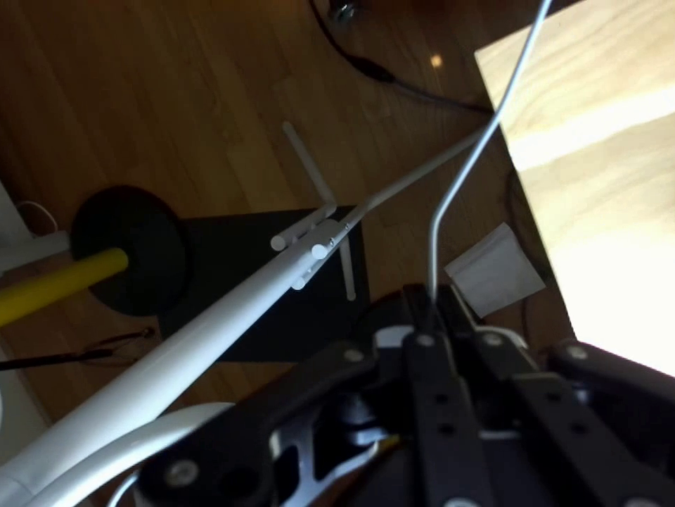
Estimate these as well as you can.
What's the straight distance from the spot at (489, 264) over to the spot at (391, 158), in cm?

approx 31.7 centimetres

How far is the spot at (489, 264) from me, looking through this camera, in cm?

Approximately 113.7 centimetres.

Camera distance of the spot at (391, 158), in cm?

Looks like 111.3 centimetres.

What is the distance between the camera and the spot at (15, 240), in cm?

Roughly 133.7 centimetres.

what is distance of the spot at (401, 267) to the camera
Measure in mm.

That's 1199 millimetres.

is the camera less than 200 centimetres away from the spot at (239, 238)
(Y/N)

Y

